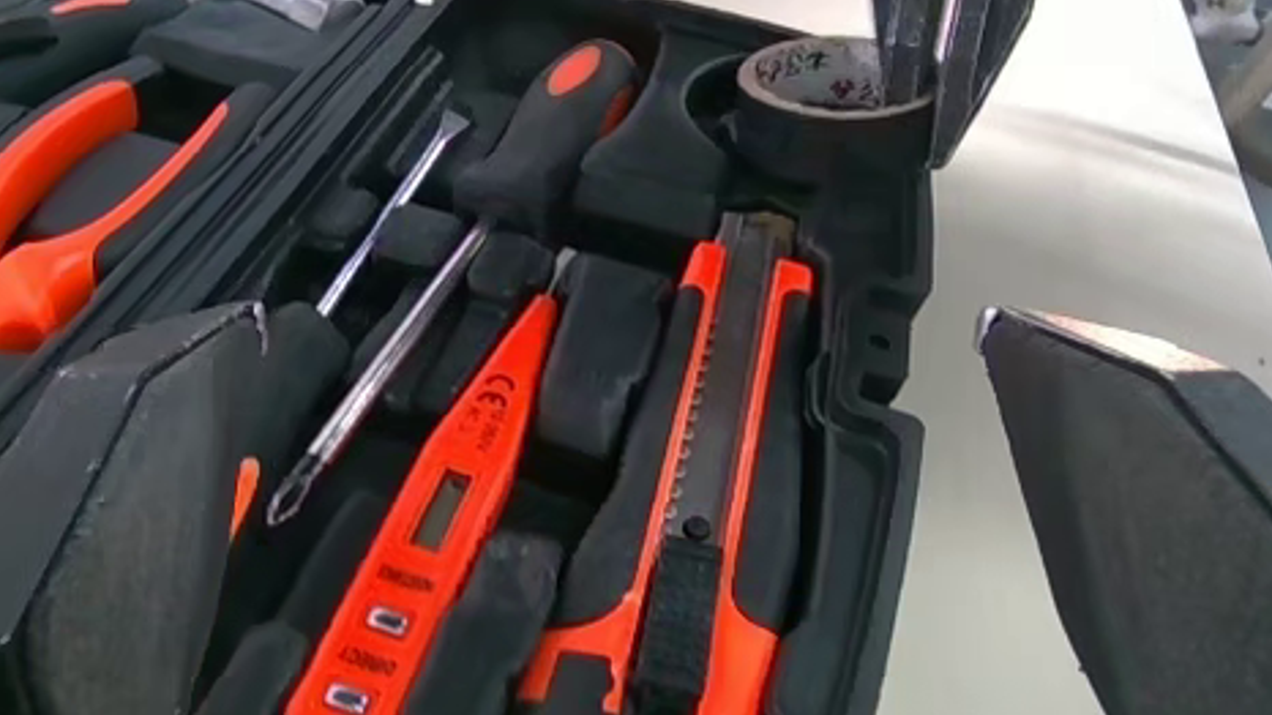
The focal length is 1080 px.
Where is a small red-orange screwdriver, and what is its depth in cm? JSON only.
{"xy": [418, 544], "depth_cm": 18.0}
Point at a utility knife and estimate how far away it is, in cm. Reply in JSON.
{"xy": [702, 492], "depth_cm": 19.3}
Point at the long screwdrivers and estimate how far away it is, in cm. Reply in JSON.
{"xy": [552, 140], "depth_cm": 26.2}
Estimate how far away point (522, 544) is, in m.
0.183
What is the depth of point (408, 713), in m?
0.157
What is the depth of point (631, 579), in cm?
17.9
